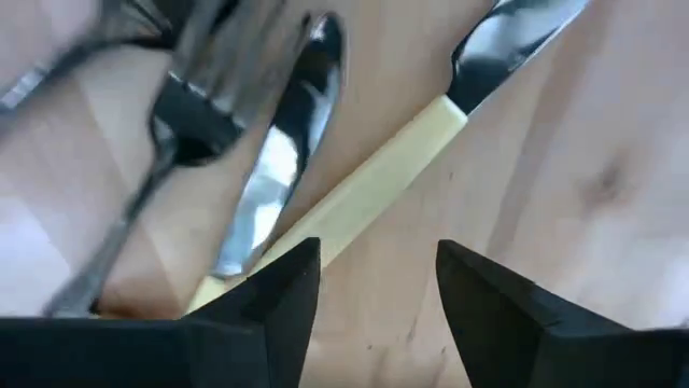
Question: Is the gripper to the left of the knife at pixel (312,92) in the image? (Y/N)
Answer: N

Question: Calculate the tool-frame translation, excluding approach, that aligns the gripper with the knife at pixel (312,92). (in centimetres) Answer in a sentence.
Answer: It's 2.0 cm to the left and 5.0 cm up in the gripper's frame.

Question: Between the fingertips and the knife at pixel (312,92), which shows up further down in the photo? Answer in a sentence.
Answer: In the photo, the fingertips appear further down.

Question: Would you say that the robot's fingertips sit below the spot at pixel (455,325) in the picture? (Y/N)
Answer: N.

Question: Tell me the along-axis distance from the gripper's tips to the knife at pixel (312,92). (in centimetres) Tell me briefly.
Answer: About 0.5 cm along the axis.

